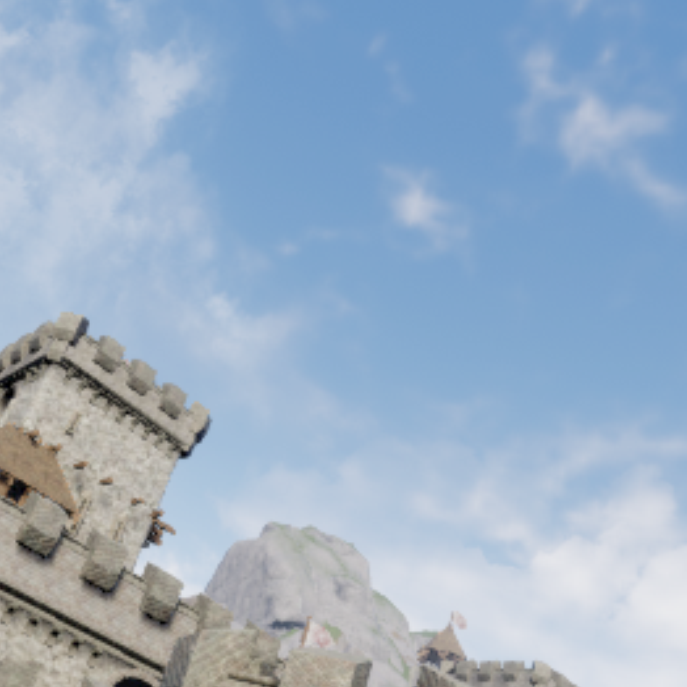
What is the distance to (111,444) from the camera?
48133mm

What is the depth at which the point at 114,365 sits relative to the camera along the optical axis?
48.8 m

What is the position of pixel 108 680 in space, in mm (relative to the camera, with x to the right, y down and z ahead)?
(-9253, 13419, 30893)

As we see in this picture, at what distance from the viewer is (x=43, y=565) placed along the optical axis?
30.1 metres

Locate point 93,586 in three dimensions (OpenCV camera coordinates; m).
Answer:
(-9.93, 9.77, 31.36)

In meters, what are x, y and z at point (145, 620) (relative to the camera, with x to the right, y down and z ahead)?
(-8.16, 11.53, 32.61)

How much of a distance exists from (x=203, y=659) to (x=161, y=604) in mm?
17910

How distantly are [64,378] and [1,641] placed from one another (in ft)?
68.1

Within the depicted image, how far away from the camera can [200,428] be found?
52.2 m

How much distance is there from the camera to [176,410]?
51.3 metres

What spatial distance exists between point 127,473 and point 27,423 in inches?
266

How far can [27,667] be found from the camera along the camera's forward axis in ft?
86.3

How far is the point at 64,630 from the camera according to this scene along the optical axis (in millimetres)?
30261

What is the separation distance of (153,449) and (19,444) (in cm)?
931

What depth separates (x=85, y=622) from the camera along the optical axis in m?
30.6

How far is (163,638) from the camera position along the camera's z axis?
33.0 metres

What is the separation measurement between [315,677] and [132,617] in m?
19.3
